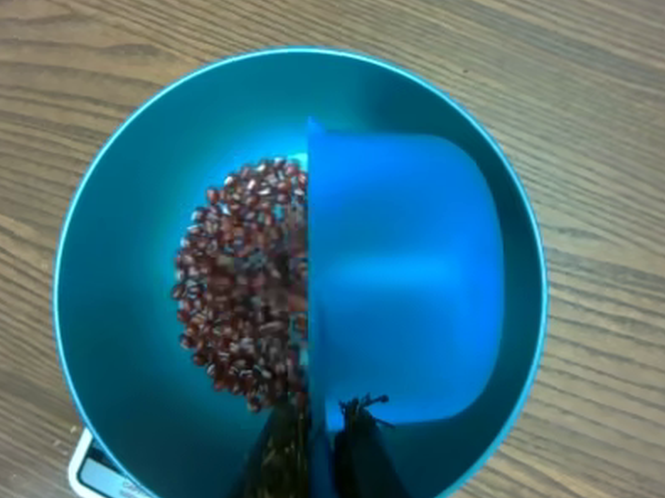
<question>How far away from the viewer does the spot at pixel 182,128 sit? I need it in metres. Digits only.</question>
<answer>0.21</answer>
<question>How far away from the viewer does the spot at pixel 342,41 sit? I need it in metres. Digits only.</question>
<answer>0.29</answer>
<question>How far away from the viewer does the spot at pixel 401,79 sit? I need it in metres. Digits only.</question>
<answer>0.19</answer>
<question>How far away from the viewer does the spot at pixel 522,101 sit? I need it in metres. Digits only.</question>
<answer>0.29</answer>
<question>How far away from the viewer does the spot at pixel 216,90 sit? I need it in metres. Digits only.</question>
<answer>0.20</answer>
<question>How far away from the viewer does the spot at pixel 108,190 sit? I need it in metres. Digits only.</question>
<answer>0.20</answer>
